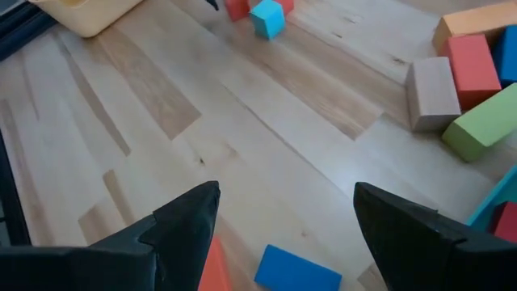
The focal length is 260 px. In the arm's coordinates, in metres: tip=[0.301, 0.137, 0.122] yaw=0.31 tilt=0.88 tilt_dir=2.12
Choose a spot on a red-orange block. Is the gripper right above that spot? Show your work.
Red-orange block: pixel (212, 277)
Going straight down, the gripper lands at: (317, 238)
Offset right in the picture ≈ -0.083 m
Offset up in the picture ≈ -0.030 m
Picture right, in the arm's axes = (cos(yaw), sin(yaw)) = (cos(0.31), sin(0.31)) = (0.952, 0.305)
Picture up, in the arm's axes = (-sin(yaw), cos(yaw)) = (-0.305, 0.952)
Move = offset right * picture right + offset up * picture up = -0.083 * (0.952, 0.305) + (-0.030) * (-0.305, 0.952) = (-0.070, -0.054) m
New position = tip + move = (0.301, 0.137) + (-0.070, -0.054) = (0.231, 0.083) m
Length of the move = sqrt((-0.070)^2 + (-0.054)^2) = 0.088 m
Lined up (within 0.02 m)? 0.088 >= 0.02, so no
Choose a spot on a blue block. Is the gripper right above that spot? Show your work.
Blue block: pixel (287, 273)
Going straight down, the gripper lands at: (317, 238)
Offset right in the picture ≈ -0.023 m
Offset up in the picture ≈ -0.027 m
Picture right, in the arm's axes = (cos(yaw), sin(yaw)) = (cos(0.31), sin(0.31)) = (0.952, 0.305)
Picture up, in the arm's axes = (-sin(yaw), cos(yaw)) = (-0.305, 0.952)
Move = offset right * picture right + offset up * picture up = -0.023 * (0.952, 0.305) + (-0.027) * (-0.305, 0.952) = (-0.014, -0.033) m
New position = tip + move = (0.301, 0.137) + (-0.014, -0.033) = (0.287, 0.104) m
Length of the move = sqrt((-0.014)^2 + (-0.033)^2) = 0.036 m
Lined up (within 0.02 m)? 0.036 >= 0.02, so no
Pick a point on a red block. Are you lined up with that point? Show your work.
Red block: pixel (465, 49)
Going straight down, the gripper lands at: (317, 238)
Offset right in the picture ≈ 0.146 m
Offset up in the picture ≈ 0.148 m
Picture right, in the arm's axes = (cos(yaw), sin(yaw)) = (cos(0.31), sin(0.31)) = (0.952, 0.305)
Picture up, in the arm's axes = (-sin(yaw), cos(yaw)) = (-0.305, 0.952)
Move = offset right * picture right + offset up * picture up = 0.146 * (0.952, 0.305) + 0.148 * (-0.305, 0.952) = (0.094, 0.185) m
New position = tip + move = (0.301, 0.137) + (0.094, 0.185) = (0.395, 0.322) m
Length of the move = sqrt(0.094^2 + 0.185^2) = 0.208 m
Lined up (within 0.02 m)? 0.208 >= 0.02, so no
